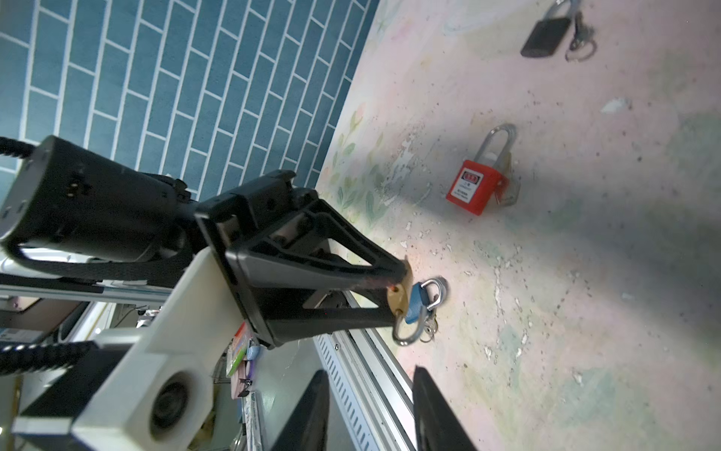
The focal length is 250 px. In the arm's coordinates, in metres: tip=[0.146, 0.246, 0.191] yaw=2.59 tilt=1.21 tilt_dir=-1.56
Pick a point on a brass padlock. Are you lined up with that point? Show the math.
Brass padlock: at (398, 301)
Spot straight below the gripper: (560, 373)
Gap right in the image: about -0.008 m
Gap up in the image: about 0.032 m
Image right, in the arm's axes = (cos(yaw), sin(yaw)) = (cos(2.59), sin(2.59)) = (-0.852, 0.524)
Image up, in the arm's axes = (-sin(yaw), cos(yaw)) = (-0.524, -0.852)
Move = gap right * image right + gap up * image up = -0.008 * (-0.852, 0.524) + 0.032 * (-0.524, -0.852) = (-0.010, -0.031) m
Target = tip + move = (0.146, 0.246) + (-0.010, -0.031) = (0.136, 0.215) m
Distance to move = sqrt((-0.010)^2 + (-0.031)^2) = 0.033 m
Lined up (within 0.02 m)? 0.033 >= 0.02, so no
